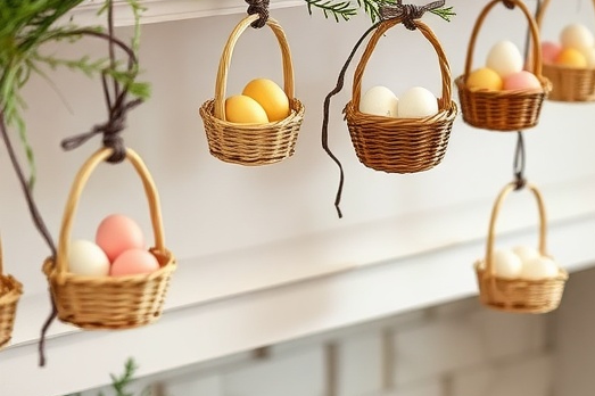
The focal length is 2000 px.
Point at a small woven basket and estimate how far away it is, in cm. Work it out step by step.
Pixel: (108, 288)
Edge pixels: (104, 328), (127, 150)
Span in pixels = sqrt((127 - 104)^2 + (328 - 150)^2) = 179 px
Actual span ≈ 11.9 cm
Distance from the camera = focal length * actual span / span in pixels = 2000 * 11.9 / 179 = 133.0 cm
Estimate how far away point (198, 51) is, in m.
1.60
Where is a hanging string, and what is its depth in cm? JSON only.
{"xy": [386, 15], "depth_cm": 145.5}
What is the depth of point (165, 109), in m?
1.60
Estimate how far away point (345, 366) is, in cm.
204.1
